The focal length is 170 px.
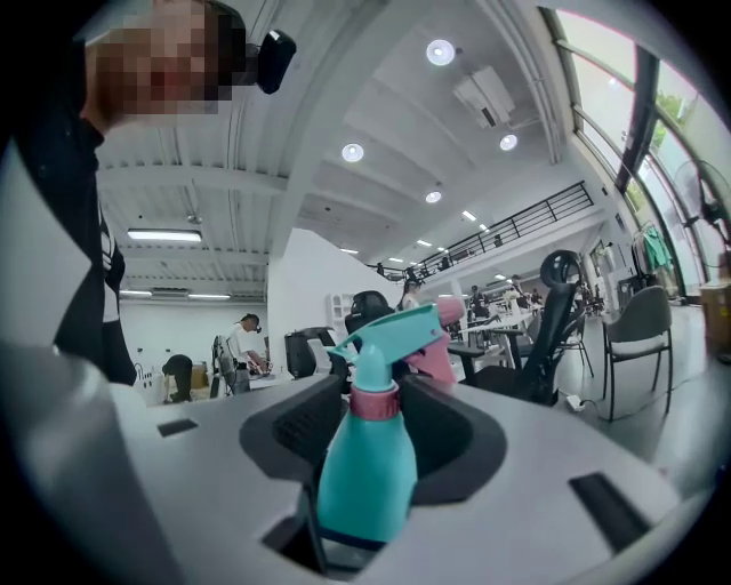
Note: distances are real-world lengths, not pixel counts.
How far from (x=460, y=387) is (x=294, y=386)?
85 millimetres

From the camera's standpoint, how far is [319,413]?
7.4 cm

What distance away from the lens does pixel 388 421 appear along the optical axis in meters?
0.089

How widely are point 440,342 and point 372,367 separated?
4.9cm

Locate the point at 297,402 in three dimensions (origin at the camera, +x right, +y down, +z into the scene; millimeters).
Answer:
(-31, 48, 63)

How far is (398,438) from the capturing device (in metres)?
0.089

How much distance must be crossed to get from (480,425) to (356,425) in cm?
6.3

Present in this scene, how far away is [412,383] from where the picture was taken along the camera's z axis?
3.64 inches

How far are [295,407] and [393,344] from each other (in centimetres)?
6.4

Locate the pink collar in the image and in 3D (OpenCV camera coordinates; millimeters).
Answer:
(374, 400), at (2, 59, 83)

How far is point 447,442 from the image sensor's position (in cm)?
5.8

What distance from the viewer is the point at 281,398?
63 millimetres

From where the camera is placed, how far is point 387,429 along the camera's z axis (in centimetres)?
8.0

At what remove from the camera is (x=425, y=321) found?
0.110 metres

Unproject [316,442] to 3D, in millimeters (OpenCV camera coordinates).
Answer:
(-28, 79, 69)
